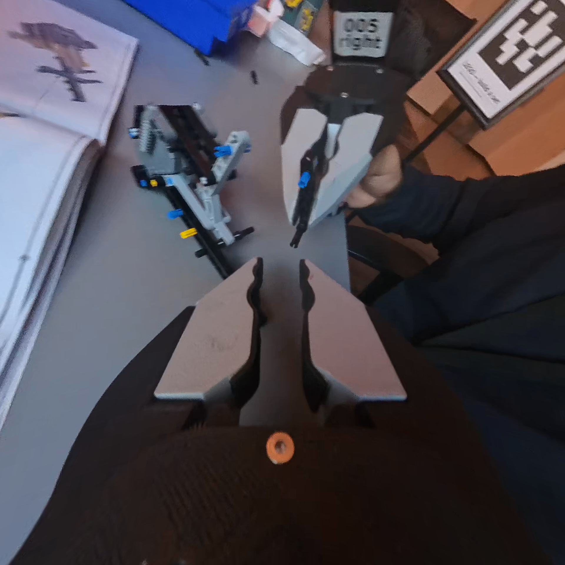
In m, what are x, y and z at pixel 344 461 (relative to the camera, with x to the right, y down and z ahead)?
(0.012, 0.036, 0.048)

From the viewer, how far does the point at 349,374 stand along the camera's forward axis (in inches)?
2.71

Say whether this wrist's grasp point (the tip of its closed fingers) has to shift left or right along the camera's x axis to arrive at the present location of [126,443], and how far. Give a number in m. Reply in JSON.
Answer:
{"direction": "left", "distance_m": 0.035}

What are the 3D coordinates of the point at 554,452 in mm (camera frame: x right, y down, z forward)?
(173, 108, 151)

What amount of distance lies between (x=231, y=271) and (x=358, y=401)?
129 millimetres

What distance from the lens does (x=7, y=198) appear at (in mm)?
123

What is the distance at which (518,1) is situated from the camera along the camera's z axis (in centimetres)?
62.3

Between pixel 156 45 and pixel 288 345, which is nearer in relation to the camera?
pixel 288 345

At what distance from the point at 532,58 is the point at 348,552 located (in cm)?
109.1

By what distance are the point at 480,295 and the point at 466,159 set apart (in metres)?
5.967

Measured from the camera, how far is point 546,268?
0.672 feet

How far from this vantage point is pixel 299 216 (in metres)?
0.152

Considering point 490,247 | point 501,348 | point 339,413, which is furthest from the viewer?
point 490,247

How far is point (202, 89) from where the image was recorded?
0.289m

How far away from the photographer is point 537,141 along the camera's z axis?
433.0 centimetres

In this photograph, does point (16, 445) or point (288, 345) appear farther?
point (288, 345)

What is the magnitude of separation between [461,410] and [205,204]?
170mm

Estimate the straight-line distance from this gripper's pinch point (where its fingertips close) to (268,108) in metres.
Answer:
0.308

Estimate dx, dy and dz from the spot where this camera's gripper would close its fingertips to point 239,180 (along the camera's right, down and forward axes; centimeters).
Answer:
(-4.4, -9.0, 9.1)

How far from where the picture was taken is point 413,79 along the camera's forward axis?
0.896 m

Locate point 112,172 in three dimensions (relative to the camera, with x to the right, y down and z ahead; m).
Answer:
(-0.130, -0.084, 0.181)

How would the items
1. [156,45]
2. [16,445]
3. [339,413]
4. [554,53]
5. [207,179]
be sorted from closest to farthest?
[339,413] → [16,445] → [207,179] → [156,45] → [554,53]

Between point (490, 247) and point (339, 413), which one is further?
point (490, 247)

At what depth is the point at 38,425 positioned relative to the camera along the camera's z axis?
0.345 feet

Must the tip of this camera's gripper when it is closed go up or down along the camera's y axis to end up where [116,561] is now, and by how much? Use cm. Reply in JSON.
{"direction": "down", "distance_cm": 5.8}

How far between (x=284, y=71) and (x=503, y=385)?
1.873 feet

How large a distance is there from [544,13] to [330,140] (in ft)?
3.076
